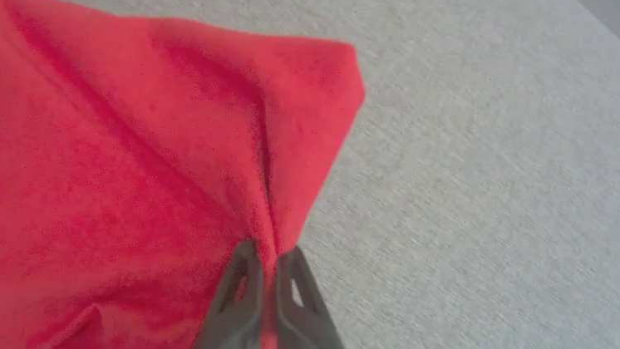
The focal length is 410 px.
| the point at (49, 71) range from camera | 13 centimeters |
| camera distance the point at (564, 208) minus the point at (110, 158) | 11 centimeters |
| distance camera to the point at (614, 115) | 28 centimeters |
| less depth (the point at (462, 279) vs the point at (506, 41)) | the point at (462, 279) |
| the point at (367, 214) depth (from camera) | 20 centimeters |
